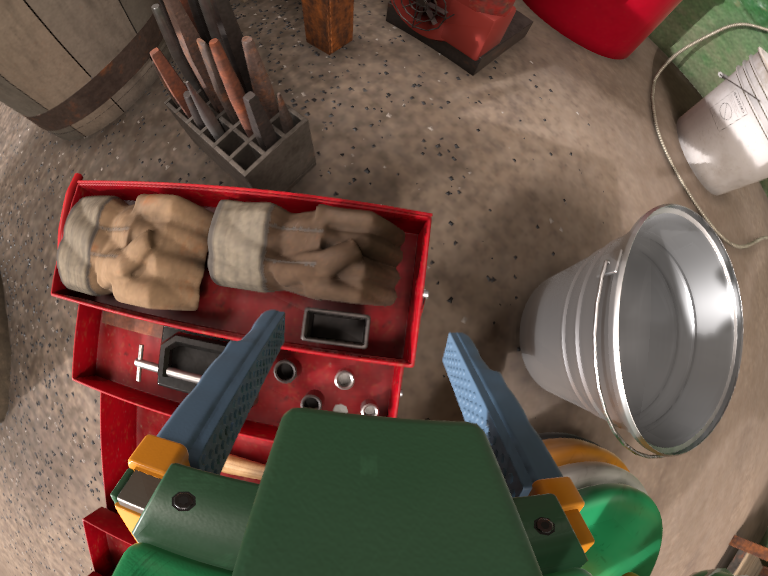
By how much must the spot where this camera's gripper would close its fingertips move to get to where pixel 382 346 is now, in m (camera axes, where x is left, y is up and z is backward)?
(-0.007, -0.031, -0.151)

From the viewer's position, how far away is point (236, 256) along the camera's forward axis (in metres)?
0.262

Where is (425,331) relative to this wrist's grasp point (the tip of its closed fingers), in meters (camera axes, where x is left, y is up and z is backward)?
(-0.069, -0.039, -0.323)

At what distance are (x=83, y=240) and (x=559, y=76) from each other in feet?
2.905

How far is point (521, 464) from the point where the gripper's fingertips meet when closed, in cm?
10.1

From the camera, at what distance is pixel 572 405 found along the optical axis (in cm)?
49.5

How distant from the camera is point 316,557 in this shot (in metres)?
0.024

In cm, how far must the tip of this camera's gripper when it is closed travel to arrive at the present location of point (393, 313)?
15.7

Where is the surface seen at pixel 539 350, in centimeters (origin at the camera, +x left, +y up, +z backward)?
(-21.2, -8.5, -42.6)

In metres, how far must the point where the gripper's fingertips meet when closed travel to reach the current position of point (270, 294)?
0.179

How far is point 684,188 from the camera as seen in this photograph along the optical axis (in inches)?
23.01

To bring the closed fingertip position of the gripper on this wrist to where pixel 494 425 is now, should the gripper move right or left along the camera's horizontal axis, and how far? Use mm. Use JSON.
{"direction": "right", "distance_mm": 44}

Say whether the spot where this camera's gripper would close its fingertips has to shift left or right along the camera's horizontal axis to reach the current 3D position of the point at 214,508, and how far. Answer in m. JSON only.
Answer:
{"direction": "left", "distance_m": 0.021}

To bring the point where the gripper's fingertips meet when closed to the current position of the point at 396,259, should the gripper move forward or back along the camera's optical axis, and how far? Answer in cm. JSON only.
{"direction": "forward", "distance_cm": 12.1}

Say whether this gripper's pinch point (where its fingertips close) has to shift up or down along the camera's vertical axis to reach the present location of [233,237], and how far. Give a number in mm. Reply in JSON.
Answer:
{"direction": "up", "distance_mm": 66}

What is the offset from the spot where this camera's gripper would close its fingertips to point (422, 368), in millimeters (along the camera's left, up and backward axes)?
(-65, -92, -316)

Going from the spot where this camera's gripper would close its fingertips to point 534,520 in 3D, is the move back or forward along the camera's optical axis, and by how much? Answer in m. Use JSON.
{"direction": "back", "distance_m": 0.116}

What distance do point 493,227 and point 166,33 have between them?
1.793 feet

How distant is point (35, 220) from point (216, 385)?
801 millimetres

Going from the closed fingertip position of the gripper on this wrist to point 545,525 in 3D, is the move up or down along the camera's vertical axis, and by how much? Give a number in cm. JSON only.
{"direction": "down", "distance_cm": 2.1}
